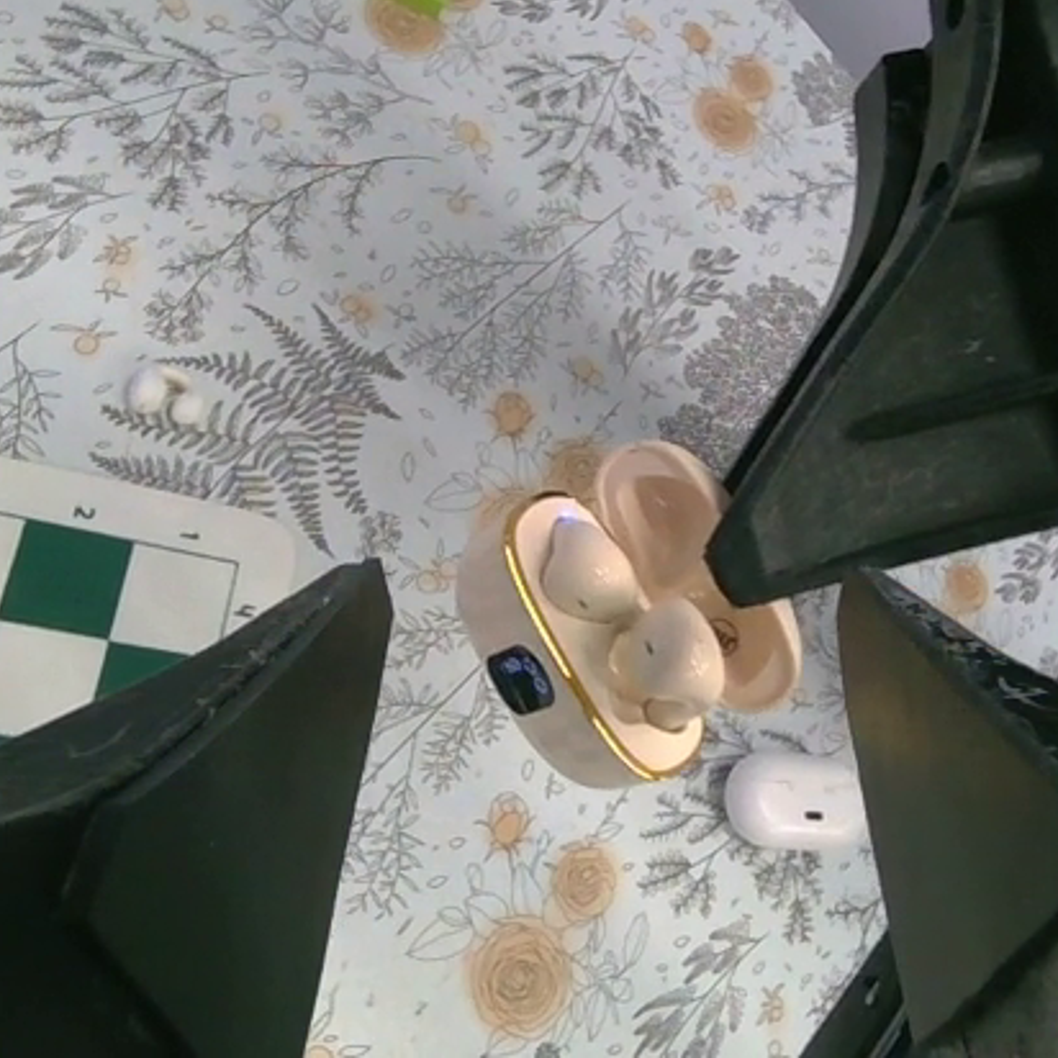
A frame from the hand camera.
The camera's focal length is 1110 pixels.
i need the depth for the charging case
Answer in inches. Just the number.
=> 8
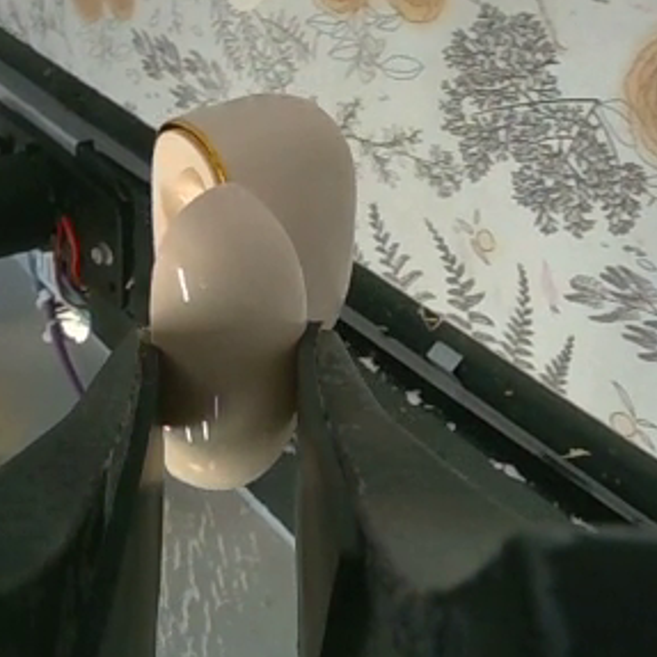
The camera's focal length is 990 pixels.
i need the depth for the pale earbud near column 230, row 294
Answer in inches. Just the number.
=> 5
